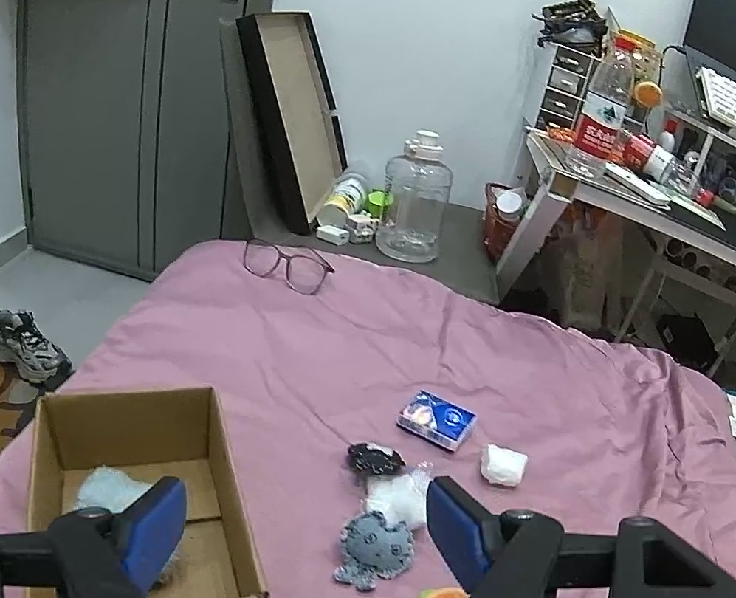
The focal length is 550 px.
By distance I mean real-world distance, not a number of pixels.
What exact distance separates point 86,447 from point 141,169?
1.162m

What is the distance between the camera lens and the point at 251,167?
0.920 m

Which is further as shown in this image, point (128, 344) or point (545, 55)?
point (545, 55)

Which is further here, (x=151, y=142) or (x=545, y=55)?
(x=151, y=142)

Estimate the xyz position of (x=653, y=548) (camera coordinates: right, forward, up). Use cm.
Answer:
(5.3, 8.2, -4.3)

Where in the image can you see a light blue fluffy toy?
(104,495)

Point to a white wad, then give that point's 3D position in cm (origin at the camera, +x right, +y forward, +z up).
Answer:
[503,466], at (13.7, 51.6, -16.2)

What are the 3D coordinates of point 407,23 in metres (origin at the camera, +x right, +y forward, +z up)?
(0.100, 1.116, 0.615)

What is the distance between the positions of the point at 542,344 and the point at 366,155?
2.349 feet

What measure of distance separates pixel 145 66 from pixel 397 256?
0.866 m

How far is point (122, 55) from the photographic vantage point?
4.102 feet

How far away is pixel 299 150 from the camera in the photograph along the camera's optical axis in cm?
105.8

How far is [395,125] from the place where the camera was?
124.2 centimetres

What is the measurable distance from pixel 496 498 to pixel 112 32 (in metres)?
1.401

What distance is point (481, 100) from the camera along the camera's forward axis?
1.168m

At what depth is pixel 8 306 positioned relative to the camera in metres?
1.328

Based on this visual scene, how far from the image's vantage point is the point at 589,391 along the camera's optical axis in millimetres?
688

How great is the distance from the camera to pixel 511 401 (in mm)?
655

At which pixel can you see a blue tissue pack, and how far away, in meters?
(436, 419), 0.577 meters

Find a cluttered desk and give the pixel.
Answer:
[720, 211]

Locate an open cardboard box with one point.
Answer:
(233, 514)
